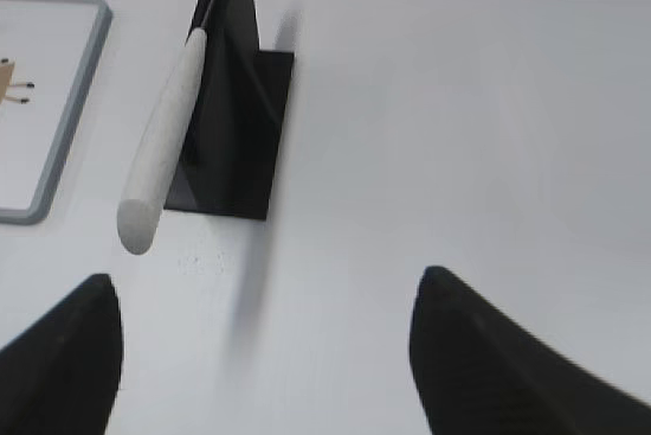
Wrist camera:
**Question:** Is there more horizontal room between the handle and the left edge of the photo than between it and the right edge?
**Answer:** no

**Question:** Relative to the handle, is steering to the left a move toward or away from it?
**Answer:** toward

